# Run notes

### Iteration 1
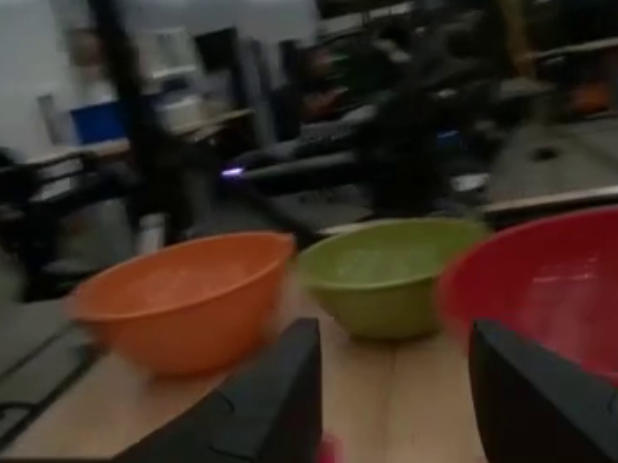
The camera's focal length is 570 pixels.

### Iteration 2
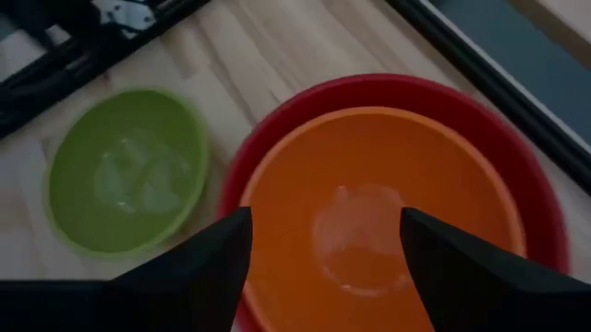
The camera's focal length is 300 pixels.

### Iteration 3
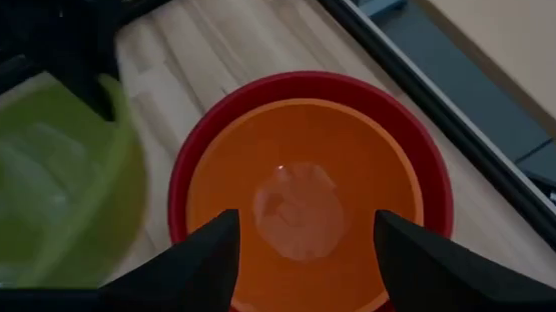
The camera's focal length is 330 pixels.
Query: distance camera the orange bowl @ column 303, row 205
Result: Approximately 37.5 cm.
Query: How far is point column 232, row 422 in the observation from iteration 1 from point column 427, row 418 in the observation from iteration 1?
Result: Approximately 36.9 cm.
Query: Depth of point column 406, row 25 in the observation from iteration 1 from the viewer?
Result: Approximately 61.6 cm.
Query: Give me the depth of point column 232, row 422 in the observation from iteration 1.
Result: Approximately 6.5 cm.
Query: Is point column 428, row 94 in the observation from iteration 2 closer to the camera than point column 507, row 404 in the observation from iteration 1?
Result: No.
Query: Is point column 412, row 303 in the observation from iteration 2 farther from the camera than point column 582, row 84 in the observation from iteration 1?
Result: No.
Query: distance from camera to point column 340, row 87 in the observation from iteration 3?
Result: Approximately 34.3 cm.
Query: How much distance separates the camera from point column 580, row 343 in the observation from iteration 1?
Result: Approximately 40.2 cm.
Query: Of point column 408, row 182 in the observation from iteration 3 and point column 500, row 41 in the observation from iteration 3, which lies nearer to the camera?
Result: Point column 408, row 182 in the observation from iteration 3.
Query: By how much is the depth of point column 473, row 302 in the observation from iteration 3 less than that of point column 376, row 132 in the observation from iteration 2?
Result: 21.8 cm.
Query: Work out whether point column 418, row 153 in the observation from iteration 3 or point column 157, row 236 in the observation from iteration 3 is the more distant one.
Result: Point column 157, row 236 in the observation from iteration 3.
